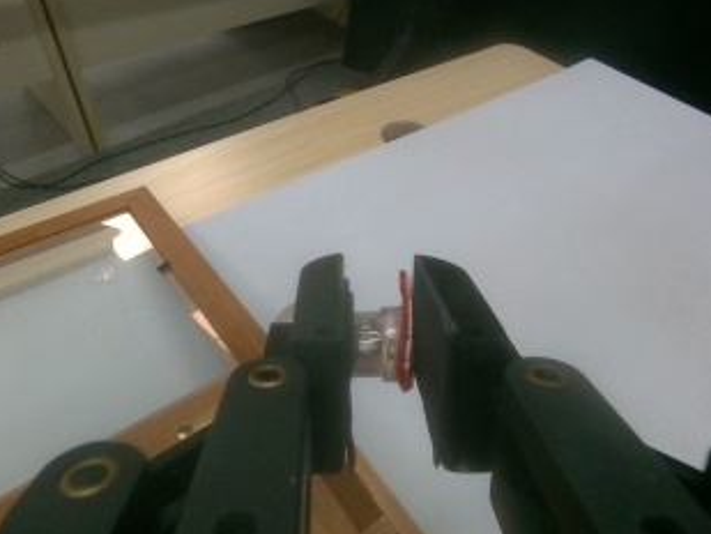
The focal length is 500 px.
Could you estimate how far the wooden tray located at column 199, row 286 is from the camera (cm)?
25.4

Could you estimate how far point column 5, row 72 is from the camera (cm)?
112.1

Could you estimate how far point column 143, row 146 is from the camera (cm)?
144.9

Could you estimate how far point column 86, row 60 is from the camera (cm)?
124.2

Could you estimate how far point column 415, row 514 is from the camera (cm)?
22.4

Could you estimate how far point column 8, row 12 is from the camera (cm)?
105.4

